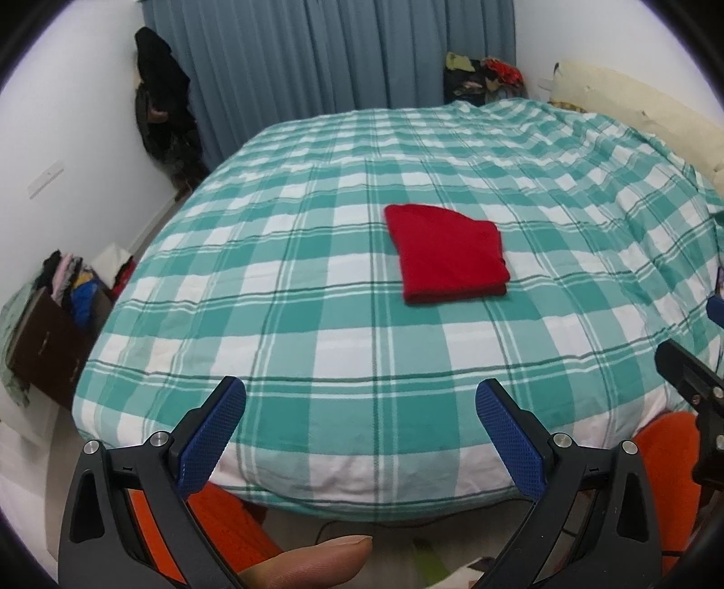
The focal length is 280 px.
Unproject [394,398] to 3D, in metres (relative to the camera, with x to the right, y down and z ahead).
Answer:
(0.042, 0.118, 0.321)

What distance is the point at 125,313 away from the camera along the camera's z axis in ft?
1.608

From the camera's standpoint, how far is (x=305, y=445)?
295 mm

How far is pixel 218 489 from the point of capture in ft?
0.912

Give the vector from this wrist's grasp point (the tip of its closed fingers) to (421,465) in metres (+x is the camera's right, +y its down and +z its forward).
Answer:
(0.072, 0.154, 0.144)

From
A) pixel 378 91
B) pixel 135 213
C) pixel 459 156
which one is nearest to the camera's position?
pixel 459 156

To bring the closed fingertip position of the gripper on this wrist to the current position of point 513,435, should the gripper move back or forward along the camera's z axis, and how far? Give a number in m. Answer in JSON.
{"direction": "back", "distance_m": 0.053}

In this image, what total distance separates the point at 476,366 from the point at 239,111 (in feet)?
8.691

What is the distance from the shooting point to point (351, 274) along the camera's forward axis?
0.479 m

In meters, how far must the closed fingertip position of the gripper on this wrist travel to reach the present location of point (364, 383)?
0.219

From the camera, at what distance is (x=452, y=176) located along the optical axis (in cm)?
71.3

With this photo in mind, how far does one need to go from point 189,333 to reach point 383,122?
1248 millimetres

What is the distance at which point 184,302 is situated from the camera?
502 millimetres

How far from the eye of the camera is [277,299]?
1.519 ft

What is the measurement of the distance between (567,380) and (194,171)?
281.5 centimetres

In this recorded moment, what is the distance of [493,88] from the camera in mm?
1600

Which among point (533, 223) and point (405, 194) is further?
point (405, 194)

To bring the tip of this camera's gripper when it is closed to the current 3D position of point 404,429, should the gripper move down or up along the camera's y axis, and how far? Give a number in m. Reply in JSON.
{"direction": "down", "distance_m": 0.115}

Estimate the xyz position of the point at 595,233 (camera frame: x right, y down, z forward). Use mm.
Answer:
(582, -164, 491)

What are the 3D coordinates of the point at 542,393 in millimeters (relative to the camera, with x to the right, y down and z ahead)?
(240, 122, 295)

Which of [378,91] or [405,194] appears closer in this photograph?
[405,194]

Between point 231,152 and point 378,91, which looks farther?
point 231,152

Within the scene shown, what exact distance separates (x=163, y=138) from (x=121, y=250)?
3.406ft

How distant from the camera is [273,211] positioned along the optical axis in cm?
66.9

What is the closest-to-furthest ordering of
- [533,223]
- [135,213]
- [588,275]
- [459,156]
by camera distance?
[588,275]
[533,223]
[459,156]
[135,213]

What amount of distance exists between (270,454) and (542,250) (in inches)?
23.51

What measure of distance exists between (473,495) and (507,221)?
21.64 inches
